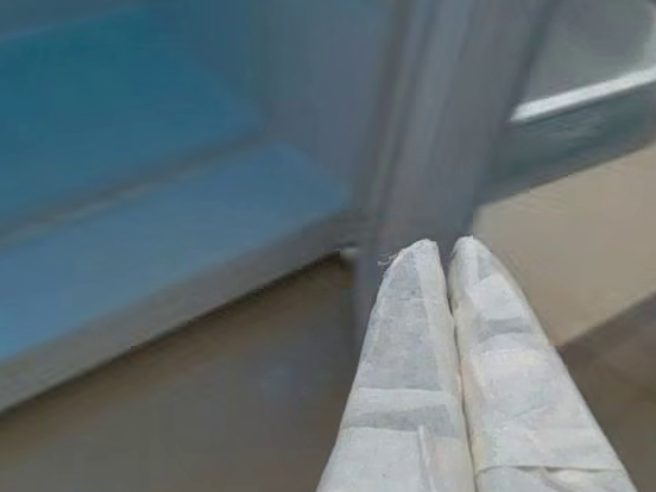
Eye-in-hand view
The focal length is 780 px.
What's the distance to pixel (206, 121) from the camera position (mm)? Just the number.
Answer:
484
Tell me the distance between the camera and the beige bench @ (651, 216). [mm] Just the number.
Answer:
580
Depth to pixel (21, 206), please. [mm] Just the number.
Answer:
423
Need to know if pixel (32, 29) is further from the camera than pixel (71, 414).
Answer:
Yep
Pixel (194, 477) is how far from the camera (mm)? Just the number.
Answer:
385
Tell me how far into the scene pixel (147, 335) sits, measured from the camera. [mm] Just the number.
Answer:
413
What's the distance from my viewpoint to pixel (246, 20) (mm)? Just the number.
Answer:
435
